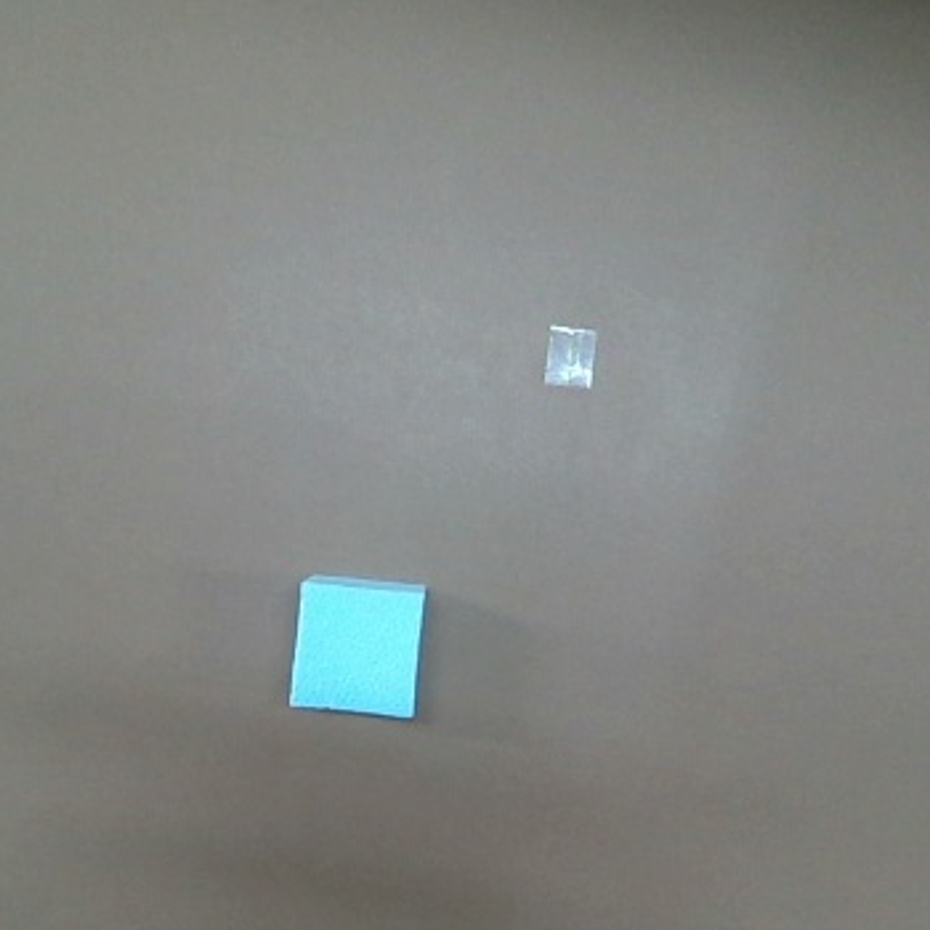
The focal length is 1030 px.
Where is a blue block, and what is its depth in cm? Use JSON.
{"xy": [360, 649], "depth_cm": 49.5}
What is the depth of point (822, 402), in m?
0.523
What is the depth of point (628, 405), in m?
0.525
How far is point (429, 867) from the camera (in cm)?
55.6
